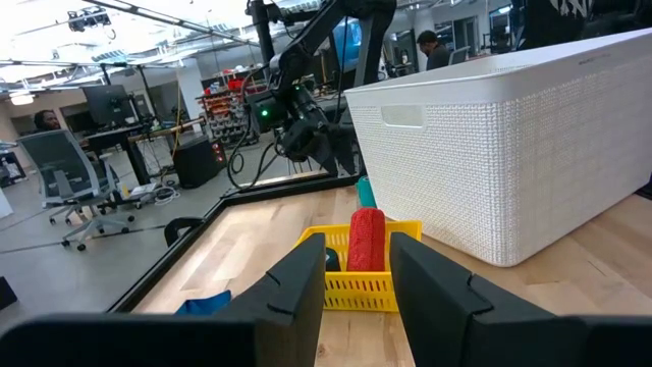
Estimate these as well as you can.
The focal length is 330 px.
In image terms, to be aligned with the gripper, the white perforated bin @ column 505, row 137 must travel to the left.
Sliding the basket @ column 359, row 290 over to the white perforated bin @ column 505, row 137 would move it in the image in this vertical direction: up.
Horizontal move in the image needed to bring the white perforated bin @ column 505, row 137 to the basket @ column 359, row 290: left.
